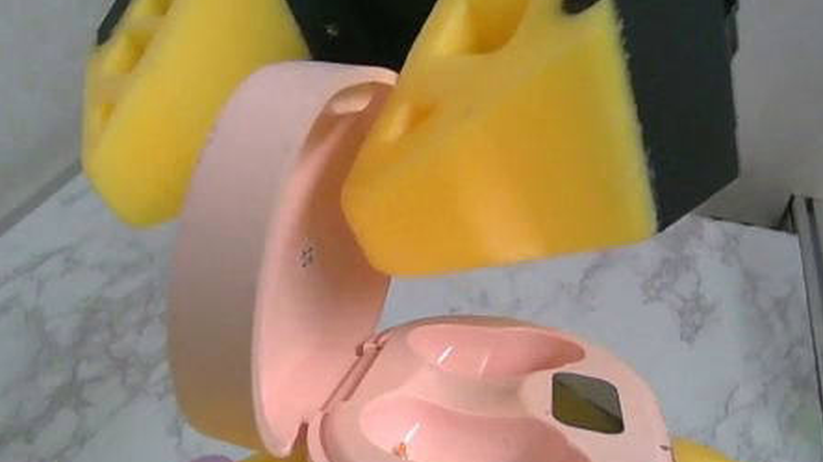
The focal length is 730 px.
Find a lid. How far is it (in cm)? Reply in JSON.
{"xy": [262, 231], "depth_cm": 6.0}
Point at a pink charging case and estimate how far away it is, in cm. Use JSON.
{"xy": [490, 457], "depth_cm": 7.8}
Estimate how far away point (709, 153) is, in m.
0.107
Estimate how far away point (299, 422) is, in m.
0.078
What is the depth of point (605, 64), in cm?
8.1
